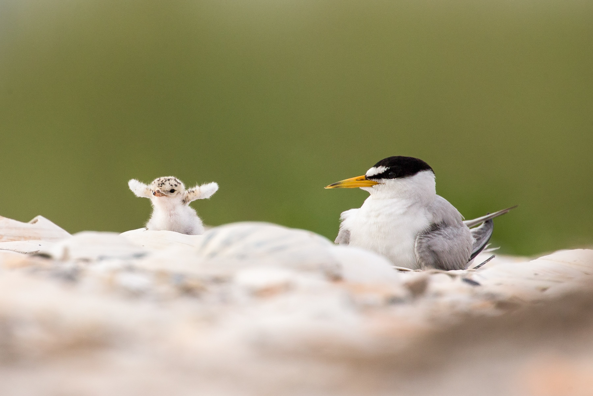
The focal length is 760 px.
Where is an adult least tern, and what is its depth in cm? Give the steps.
Pixel: (411, 218)
Opposite edges: (331, 185), (482, 249)
Span in the image = sqrt((482 - 331)^2 + (249 - 185)^2) = 164 px
Physical span: about 9.2 cm
Depth = focal length * physical span / span in the image = 760 * 9.2 / 164 = 42.6 cm
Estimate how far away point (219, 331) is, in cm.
25.1
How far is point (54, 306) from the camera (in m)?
0.26
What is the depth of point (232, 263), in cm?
29.9
